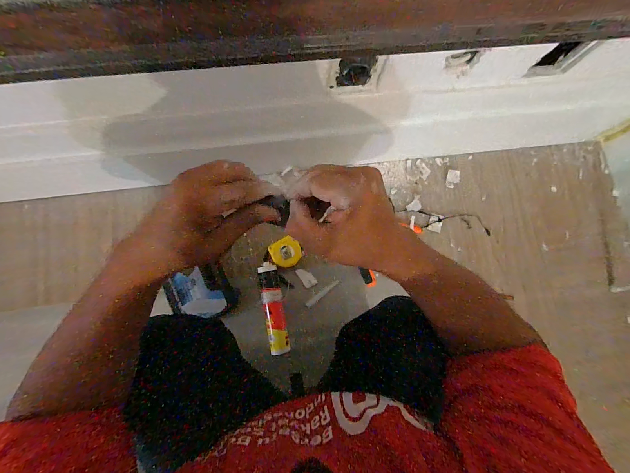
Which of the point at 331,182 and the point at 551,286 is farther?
the point at 551,286

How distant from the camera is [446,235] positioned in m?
0.773

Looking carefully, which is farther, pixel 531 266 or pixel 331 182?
pixel 531 266

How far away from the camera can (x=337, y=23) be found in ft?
1.289

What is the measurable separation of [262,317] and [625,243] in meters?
1.007

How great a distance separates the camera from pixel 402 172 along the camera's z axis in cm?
78.2

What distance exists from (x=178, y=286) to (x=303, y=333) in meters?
0.319

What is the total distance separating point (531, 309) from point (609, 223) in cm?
31.7

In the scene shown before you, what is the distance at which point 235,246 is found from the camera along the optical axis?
0.694m

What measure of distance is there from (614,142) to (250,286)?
3.697 ft

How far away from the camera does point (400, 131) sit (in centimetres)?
65.1

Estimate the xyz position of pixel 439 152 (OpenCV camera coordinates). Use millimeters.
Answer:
(354, -239, 792)

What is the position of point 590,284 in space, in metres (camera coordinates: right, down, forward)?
(0.777, 0.136, 0.784)

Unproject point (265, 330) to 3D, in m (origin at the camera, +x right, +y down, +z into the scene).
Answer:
(-0.120, 0.229, 0.673)

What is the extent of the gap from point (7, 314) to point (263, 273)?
2.104 ft

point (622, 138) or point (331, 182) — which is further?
point (622, 138)

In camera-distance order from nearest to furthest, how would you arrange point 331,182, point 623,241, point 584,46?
point 331,182 → point 584,46 → point 623,241

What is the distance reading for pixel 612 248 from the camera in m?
0.769

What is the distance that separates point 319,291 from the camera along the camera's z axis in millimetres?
725

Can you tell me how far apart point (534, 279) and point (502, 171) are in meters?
0.326

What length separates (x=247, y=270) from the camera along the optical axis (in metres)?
0.688

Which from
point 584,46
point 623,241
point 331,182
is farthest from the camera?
point 623,241

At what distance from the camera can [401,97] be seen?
0.525 metres
